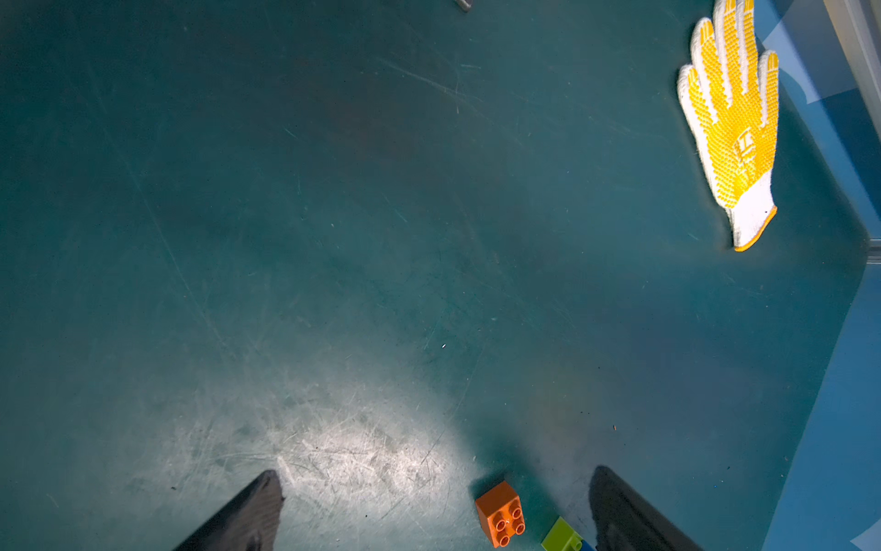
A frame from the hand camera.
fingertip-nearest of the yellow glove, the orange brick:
The orange brick.
